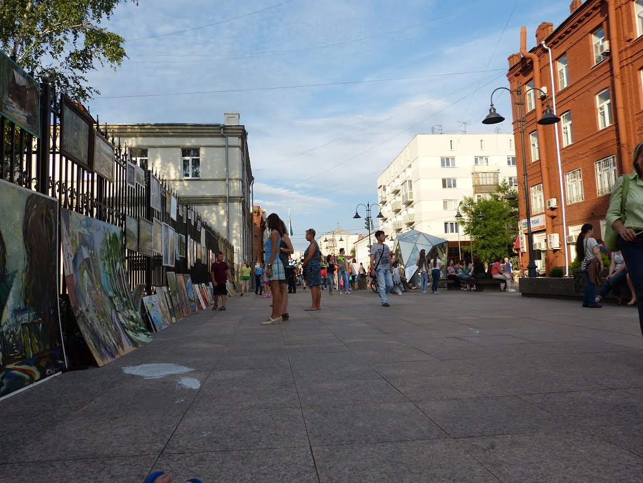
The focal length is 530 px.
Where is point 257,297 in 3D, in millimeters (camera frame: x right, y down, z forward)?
(-2719, 2374, 22531)

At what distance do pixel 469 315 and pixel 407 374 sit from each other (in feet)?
19.8

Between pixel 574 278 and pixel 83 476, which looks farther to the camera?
pixel 574 278

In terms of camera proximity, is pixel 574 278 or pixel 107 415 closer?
pixel 107 415

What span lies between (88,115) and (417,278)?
25.1 m

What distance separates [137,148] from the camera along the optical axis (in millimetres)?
34188

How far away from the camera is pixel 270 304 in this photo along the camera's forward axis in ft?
54.7

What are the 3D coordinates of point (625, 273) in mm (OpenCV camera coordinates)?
(6494, 678, 11406)

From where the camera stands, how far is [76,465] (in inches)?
100.0

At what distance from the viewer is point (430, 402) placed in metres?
3.59

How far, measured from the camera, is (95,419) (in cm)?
335

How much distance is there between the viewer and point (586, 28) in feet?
83.5

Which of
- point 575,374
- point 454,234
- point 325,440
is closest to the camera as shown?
point 325,440

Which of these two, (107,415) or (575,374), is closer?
(107,415)

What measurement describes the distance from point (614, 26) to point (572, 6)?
484 centimetres

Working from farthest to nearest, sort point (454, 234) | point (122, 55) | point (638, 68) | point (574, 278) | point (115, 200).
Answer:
point (454, 234), point (638, 68), point (122, 55), point (574, 278), point (115, 200)

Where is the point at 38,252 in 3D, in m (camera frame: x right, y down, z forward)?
(-2.48, 0.10, 4.68)

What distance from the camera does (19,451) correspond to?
2729 mm

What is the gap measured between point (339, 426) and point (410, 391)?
3.29ft

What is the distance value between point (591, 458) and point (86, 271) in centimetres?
510

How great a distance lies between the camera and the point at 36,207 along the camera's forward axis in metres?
4.68

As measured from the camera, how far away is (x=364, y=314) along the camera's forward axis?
37.0 feet

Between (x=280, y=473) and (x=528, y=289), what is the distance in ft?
52.9
